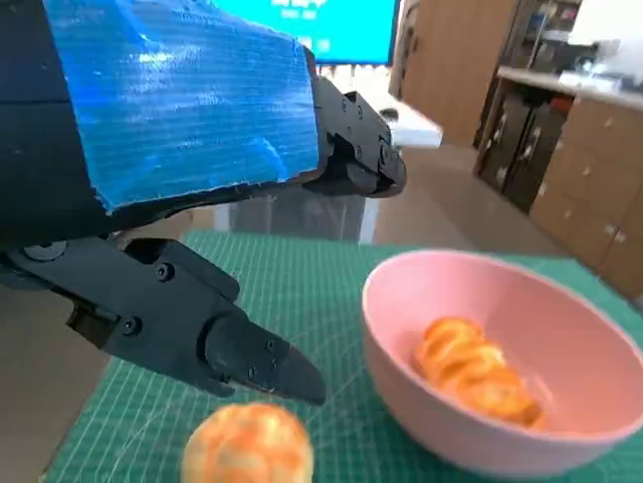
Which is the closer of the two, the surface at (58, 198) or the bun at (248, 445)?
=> surface at (58, 198)
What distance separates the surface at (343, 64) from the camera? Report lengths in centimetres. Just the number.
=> 101.0
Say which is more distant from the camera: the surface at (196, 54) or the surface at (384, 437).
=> surface at (384, 437)
